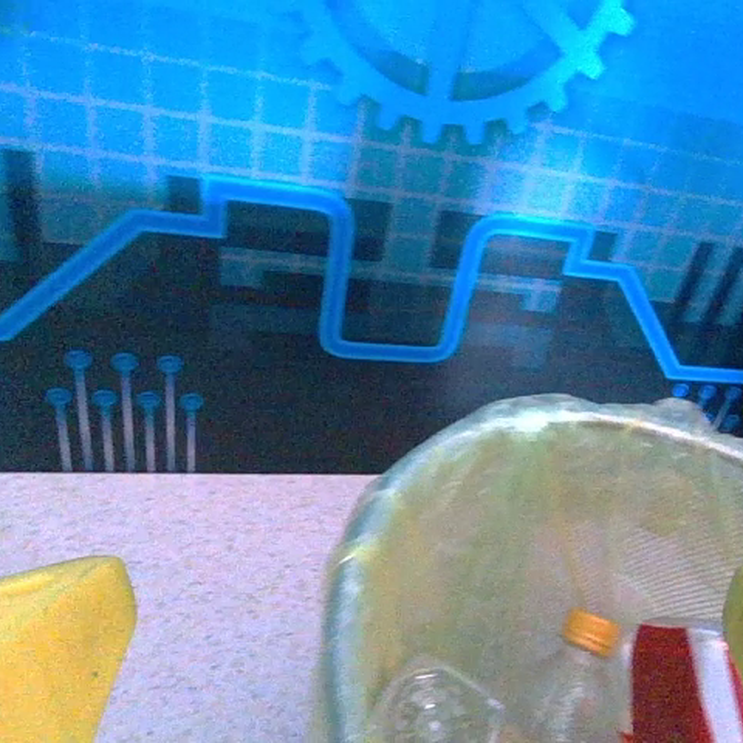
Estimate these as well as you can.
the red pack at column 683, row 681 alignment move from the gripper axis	Right: 101 mm and down: 144 mm.
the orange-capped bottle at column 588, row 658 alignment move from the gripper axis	Right: 89 mm and down: 217 mm.
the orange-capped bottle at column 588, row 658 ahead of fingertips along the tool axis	155 mm.
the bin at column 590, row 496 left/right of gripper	Right.
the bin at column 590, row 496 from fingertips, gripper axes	Right: 85 mm, down: 129 mm and forward: 185 mm.
